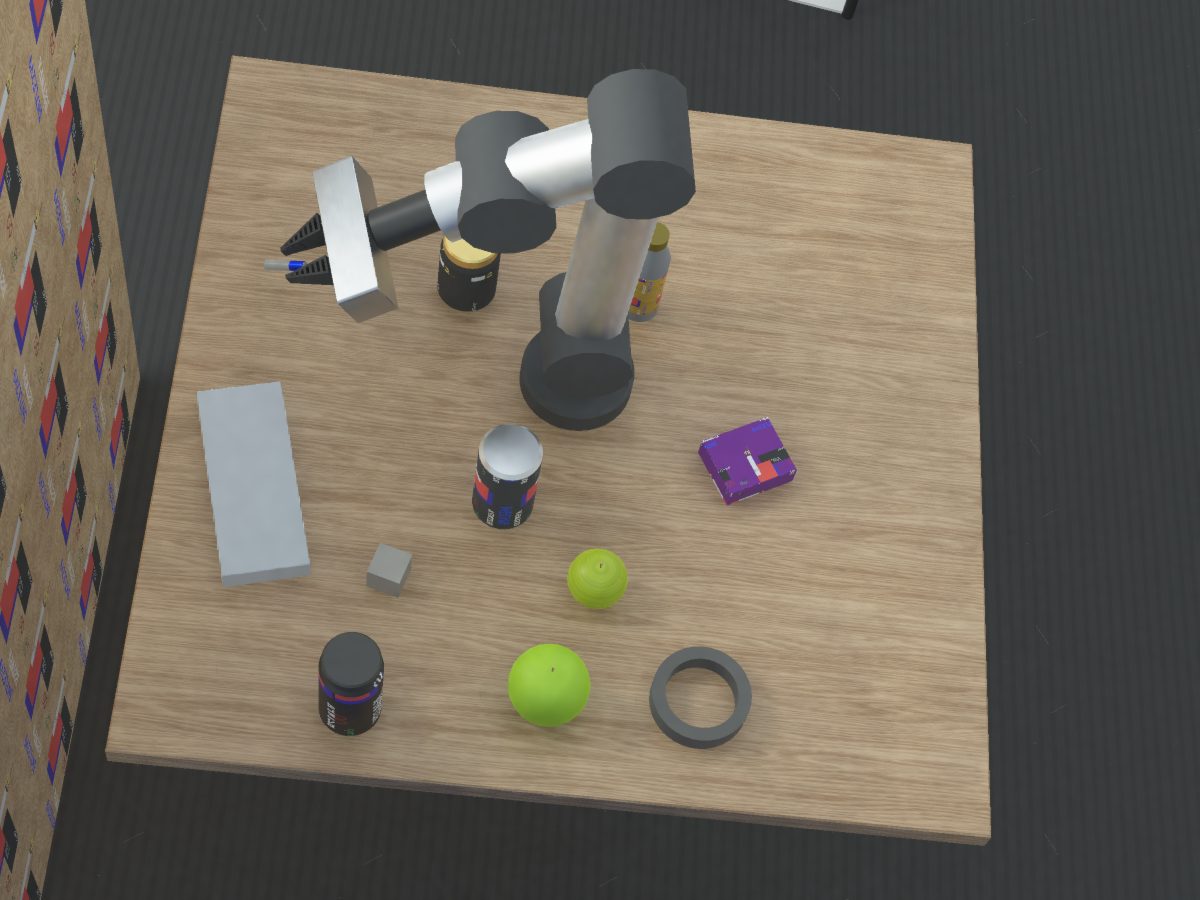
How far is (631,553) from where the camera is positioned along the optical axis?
230.2 centimetres

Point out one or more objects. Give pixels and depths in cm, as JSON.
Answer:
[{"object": "cube", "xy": [389, 570], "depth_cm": 222.1}, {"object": "box", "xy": [252, 484], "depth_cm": 225.8}]

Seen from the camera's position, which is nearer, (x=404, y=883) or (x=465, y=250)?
(x=465, y=250)

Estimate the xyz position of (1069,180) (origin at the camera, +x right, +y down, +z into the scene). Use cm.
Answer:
(79.4, -45.6, 364.4)

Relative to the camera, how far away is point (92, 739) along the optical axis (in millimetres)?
2986

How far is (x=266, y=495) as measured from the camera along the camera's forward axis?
7.396ft

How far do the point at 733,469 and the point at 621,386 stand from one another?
15.4 cm

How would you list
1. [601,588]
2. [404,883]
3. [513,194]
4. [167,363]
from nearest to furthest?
[513,194], [601,588], [404,883], [167,363]

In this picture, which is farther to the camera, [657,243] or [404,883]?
[404,883]

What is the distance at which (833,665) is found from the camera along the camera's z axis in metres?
2.27

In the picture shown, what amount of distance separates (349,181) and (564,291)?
0.25 metres

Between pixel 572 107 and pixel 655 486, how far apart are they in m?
0.51

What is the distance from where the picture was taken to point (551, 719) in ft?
7.06

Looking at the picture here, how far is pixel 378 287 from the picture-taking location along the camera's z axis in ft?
6.82

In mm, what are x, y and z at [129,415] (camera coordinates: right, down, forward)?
(-698, -51, 3197)

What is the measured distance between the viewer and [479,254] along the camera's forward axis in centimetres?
233.8

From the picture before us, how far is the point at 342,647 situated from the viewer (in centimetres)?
207.4

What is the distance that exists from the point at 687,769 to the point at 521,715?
0.589ft
